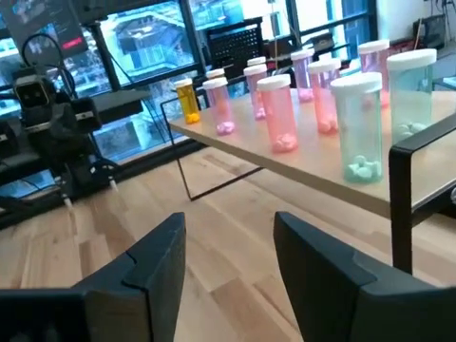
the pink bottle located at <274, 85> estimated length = 6.2 cm
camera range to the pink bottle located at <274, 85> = 23.8 cm
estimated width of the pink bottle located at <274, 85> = 2.2 cm
